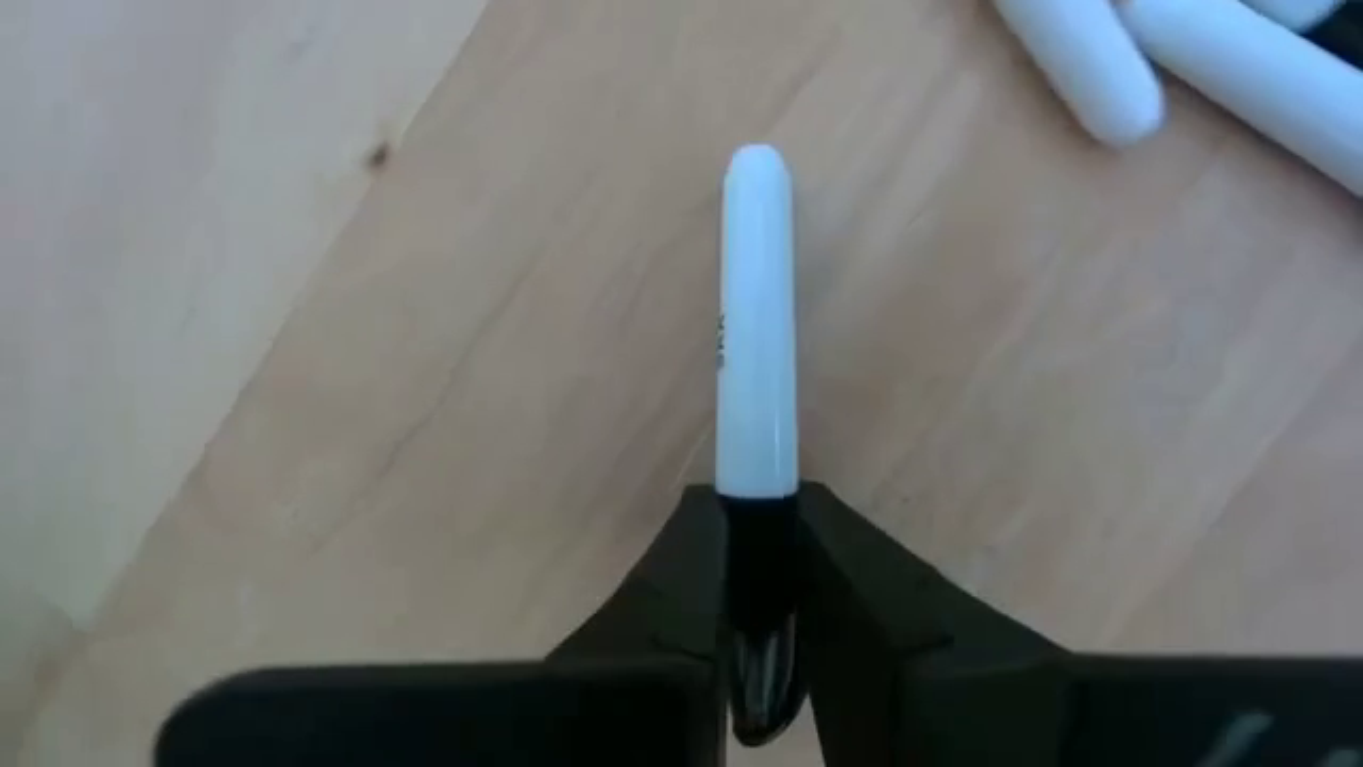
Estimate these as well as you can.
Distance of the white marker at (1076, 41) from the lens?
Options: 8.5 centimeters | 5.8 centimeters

8.5 centimeters

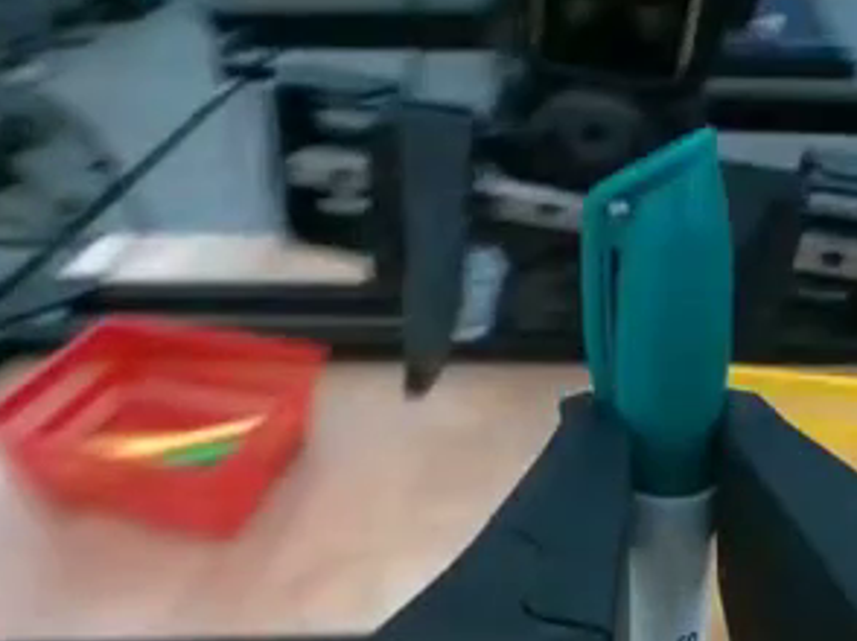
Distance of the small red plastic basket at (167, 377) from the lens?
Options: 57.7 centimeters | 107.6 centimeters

57.7 centimeters

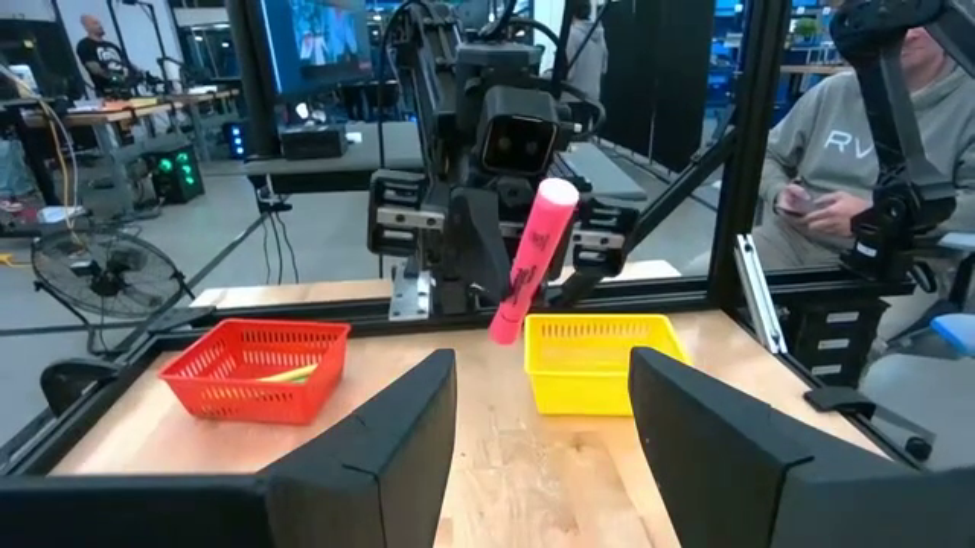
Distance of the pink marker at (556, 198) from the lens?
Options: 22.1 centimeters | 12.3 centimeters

22.1 centimeters

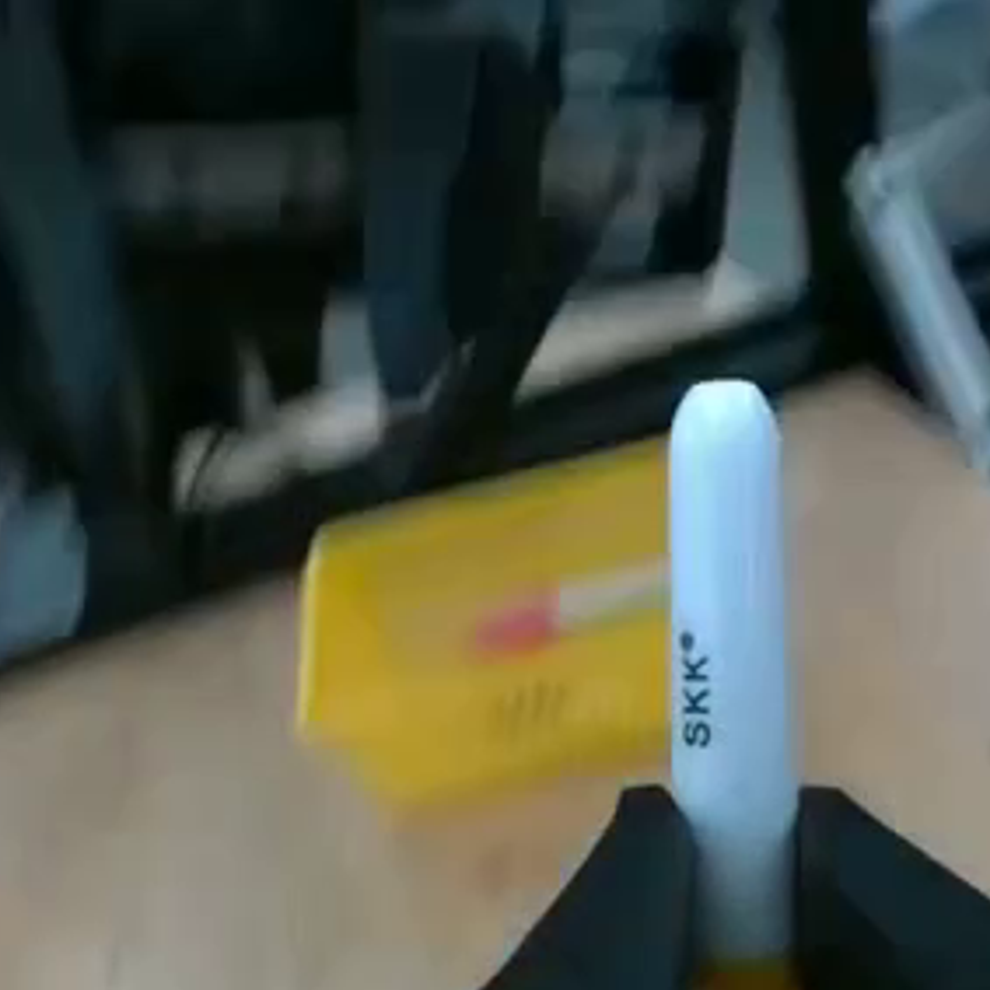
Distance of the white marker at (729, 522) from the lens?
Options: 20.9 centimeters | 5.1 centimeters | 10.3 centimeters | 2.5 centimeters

10.3 centimeters

